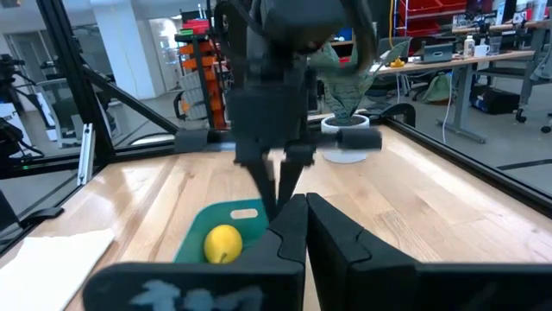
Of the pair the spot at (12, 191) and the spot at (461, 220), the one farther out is the spot at (12, 191).
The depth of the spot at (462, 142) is 2346 mm.
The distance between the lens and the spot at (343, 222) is 78 mm.
